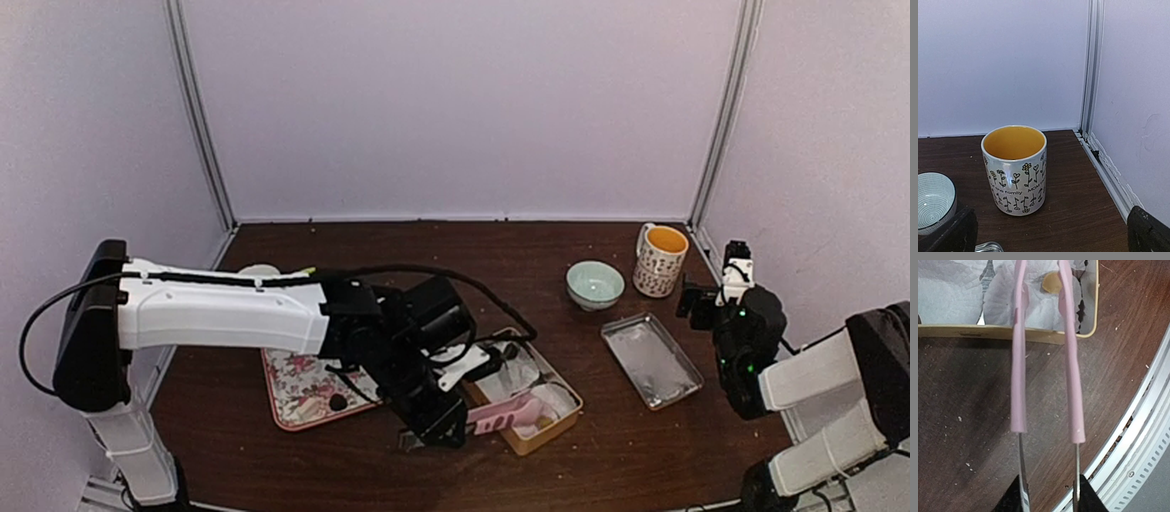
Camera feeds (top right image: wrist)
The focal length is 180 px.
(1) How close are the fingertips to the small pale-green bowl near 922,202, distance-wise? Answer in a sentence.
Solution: The gap from the gripper tips to the small pale-green bowl near 922,202 is around 26.0 cm.
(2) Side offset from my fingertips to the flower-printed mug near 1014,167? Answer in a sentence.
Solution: The lateral offset of the flower-printed mug near 1014,167 from the gripper fingertips is 4.1 cm left.
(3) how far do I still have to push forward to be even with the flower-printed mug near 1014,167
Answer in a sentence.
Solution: The along-axis distance from the fingertips to the flower-printed mug near 1014,167 works out to 10.2 cm.
